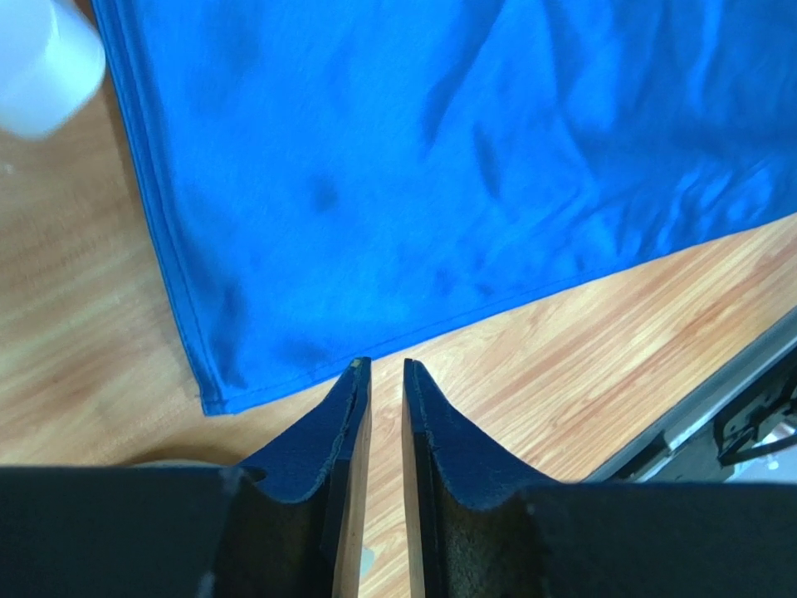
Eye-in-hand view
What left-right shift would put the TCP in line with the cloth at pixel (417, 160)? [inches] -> Roughly 0.4 in right.
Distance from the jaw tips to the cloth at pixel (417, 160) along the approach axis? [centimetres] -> The cloth at pixel (417, 160) is 8.8 cm ahead.
